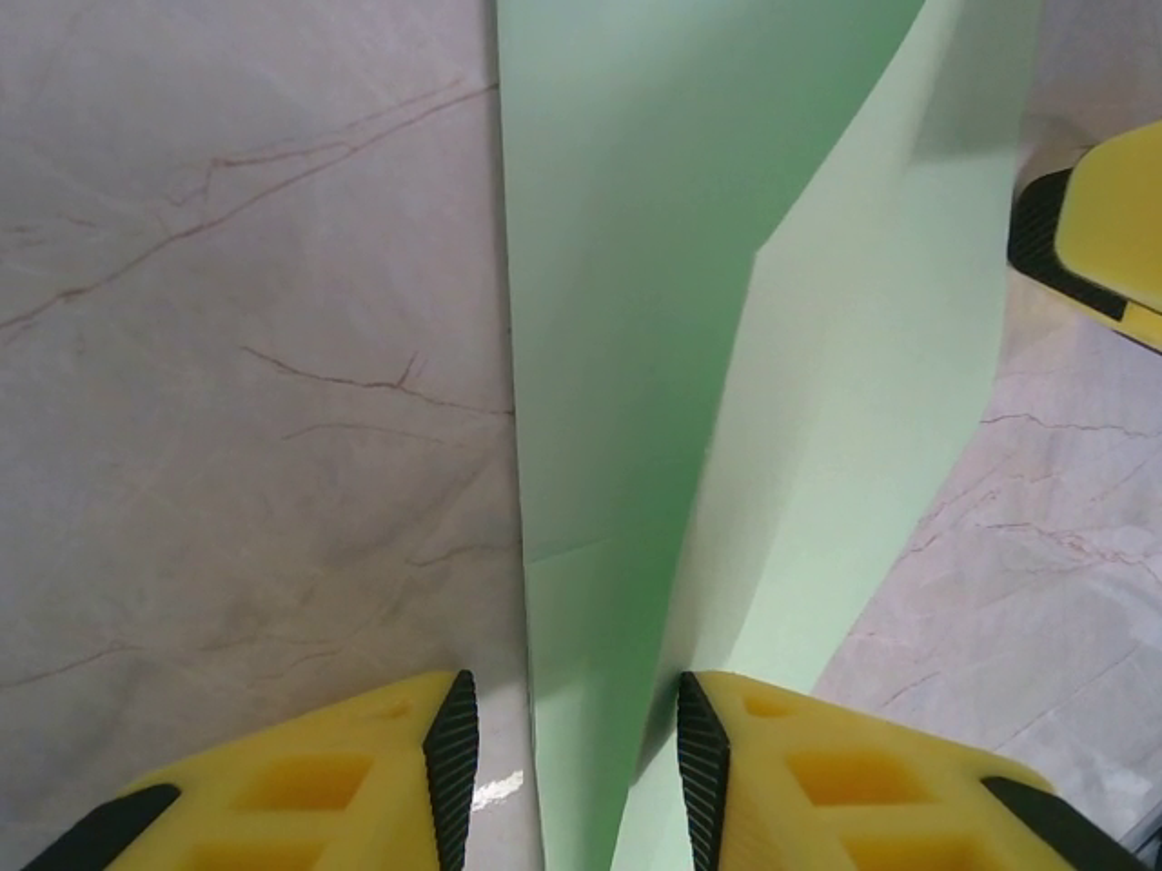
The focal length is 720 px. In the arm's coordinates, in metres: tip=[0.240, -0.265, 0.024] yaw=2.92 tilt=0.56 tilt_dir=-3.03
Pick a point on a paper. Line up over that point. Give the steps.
Paper: at (672, 126)
Spot straight below the gripper: (545, 674)
Gap right in the image ≈ 0.018 m
Gap up in the image ≈ 0.072 m
Image right, in the arm's axes = (cos(yaw), sin(yaw)) = (cos(2.92), sin(2.92)) = (-0.976, 0.220)
Image up, in the arm's axes = (-sin(yaw), cos(yaw)) = (-0.220, -0.976)
Move = gap right · image right + gap up · image up = 0.018 · (-0.976, 0.220) + 0.072 · (-0.220, -0.976) = (-0.033, -0.066) m
Target = tip + move = (0.240, -0.265) + (-0.033, -0.066) = (0.207, -0.331) m
Distance to move = √((-0.033)² + (-0.066)²) = 0.074 m
Lined up to begin with (within 0.02 m)? 0.074 ≥ 0.02, so no
